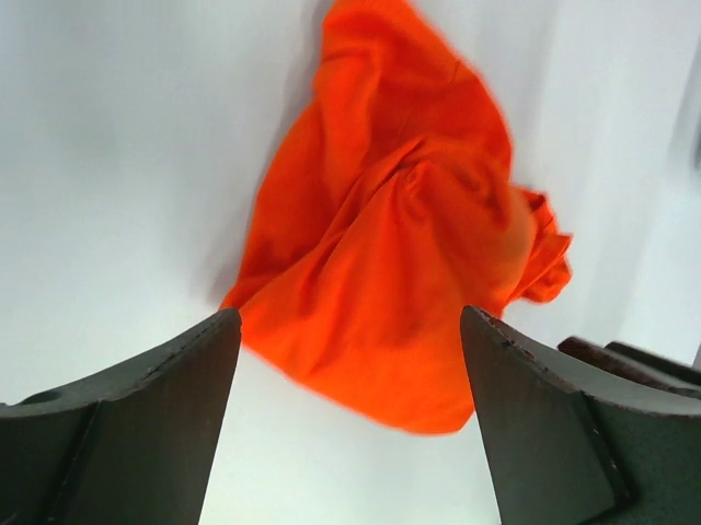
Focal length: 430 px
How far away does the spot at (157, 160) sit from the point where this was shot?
About 8.1 inches
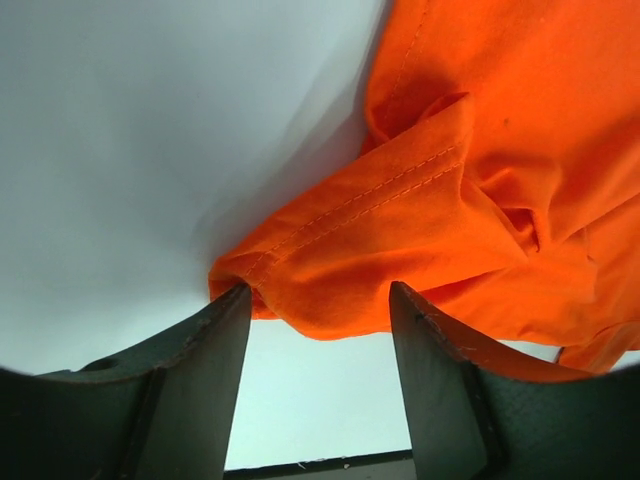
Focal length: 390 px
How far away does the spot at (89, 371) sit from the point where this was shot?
About 2.7 inches
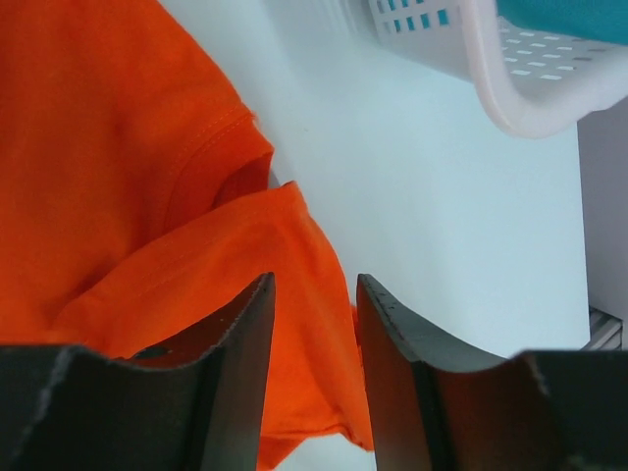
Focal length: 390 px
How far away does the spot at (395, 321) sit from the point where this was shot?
About 3.8 inches
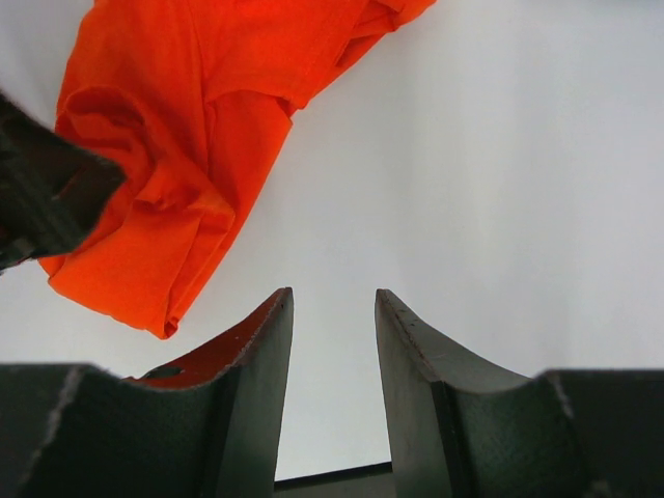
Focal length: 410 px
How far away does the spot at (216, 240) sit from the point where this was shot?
About 12.6 inches
